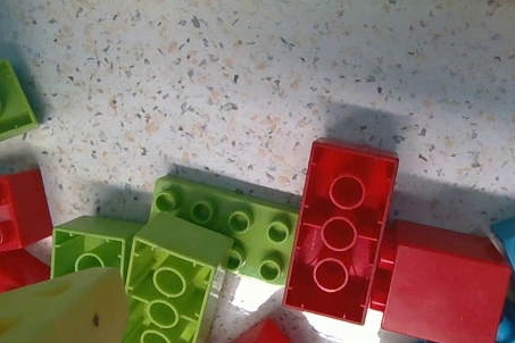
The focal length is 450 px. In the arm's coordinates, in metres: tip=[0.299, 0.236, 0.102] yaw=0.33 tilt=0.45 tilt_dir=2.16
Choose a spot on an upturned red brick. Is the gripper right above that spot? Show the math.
Upturned red brick: pixel (340, 231)
Going straight down, the gripper lands at: (348, 214)
Offset right in the image ~ -0.004 m
Offset up in the image ~ -0.007 m
Image right, in the arm's axes = (cos(yaw), sin(yaw)) = (cos(0.33), sin(0.33)) = (0.946, 0.324)
Image up, in the arm's axes = (-sin(yaw), cos(yaw)) = (-0.324, 0.946)
Move = offset right * image right + offset up * image up = -0.004 * (0.946, 0.324) + (-0.007) * (-0.324, 0.946) = (-0.002, -0.008) m
Goal = tip + move = (0.299, 0.236) + (-0.002, -0.008) = (0.297, 0.228) m
Distance to move = sqrt((-0.002)**2 + (-0.008)**2) = 0.008 m
Lined up (within 0.02 m)? 0.008 < 0.02, so yes
